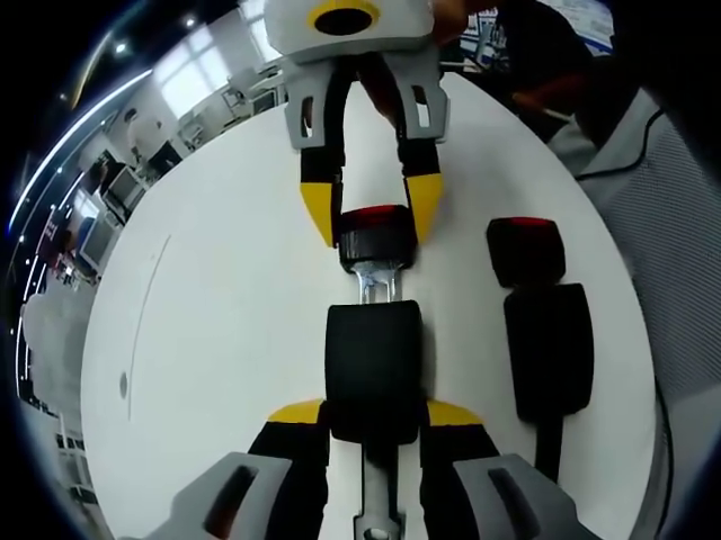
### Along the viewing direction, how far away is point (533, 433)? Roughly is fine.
The depth is 4 in.

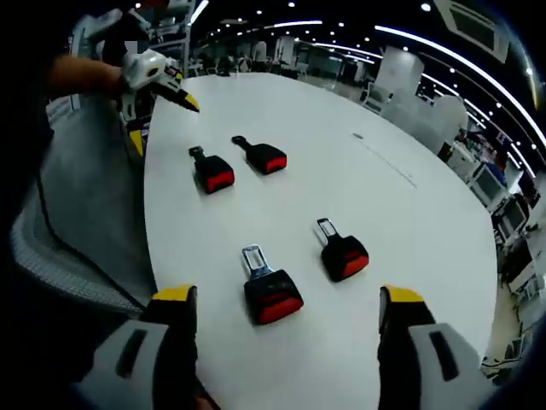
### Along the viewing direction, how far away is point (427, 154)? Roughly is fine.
The depth is 25 in.

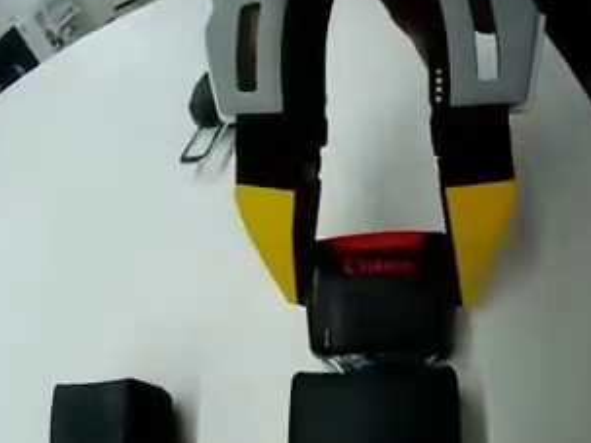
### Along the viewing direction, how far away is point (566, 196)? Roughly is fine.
The depth is 6 in.

